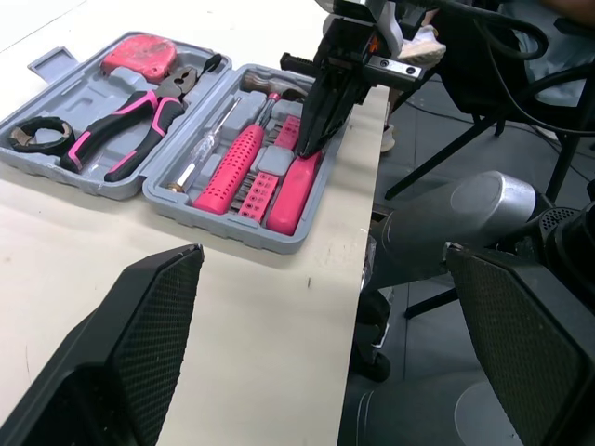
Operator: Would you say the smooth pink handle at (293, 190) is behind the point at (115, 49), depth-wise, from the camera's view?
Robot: no
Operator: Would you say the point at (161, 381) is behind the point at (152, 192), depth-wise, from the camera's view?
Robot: no
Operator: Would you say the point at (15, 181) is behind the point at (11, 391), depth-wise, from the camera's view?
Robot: yes
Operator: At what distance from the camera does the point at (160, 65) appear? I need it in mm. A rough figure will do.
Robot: 339
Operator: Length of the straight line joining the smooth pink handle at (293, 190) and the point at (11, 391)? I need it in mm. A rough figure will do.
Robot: 195
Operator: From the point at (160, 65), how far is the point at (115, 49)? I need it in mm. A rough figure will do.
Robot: 49
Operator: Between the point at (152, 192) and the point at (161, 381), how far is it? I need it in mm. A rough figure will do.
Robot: 190
